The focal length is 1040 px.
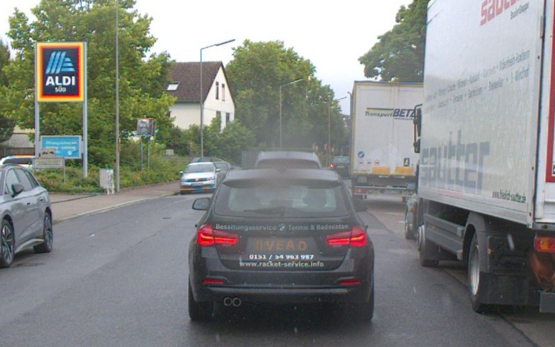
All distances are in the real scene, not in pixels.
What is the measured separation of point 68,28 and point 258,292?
4766 cm

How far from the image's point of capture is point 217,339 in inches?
353

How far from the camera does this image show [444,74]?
13.4 metres

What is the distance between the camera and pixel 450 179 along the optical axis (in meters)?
12.6

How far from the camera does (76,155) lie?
44932 mm

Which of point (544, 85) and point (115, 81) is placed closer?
point (544, 85)

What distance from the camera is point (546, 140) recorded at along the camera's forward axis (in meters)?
8.05

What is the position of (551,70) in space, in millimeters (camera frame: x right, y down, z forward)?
(2137, -767, 8045)

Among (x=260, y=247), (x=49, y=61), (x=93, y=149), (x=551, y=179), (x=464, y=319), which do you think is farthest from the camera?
(x=93, y=149)

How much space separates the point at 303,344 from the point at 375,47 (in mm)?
58505

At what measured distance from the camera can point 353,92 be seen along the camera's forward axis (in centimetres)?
3221

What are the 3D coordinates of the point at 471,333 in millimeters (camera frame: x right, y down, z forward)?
(1781, 1397, 9541)

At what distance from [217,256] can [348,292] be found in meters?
1.19

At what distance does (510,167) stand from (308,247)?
1.92 metres

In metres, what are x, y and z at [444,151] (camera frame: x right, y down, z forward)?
(2.12, -0.27, 13.16)

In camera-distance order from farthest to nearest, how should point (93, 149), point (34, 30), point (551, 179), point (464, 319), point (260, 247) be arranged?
point (34, 30), point (93, 149), point (464, 319), point (260, 247), point (551, 179)

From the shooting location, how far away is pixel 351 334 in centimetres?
920

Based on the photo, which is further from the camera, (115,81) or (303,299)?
(115,81)

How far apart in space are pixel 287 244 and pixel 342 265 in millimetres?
515

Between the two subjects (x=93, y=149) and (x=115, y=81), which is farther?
(x=115, y=81)

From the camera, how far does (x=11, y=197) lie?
16.2 meters

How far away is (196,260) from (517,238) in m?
3.40

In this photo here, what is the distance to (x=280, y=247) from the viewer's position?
8948 millimetres
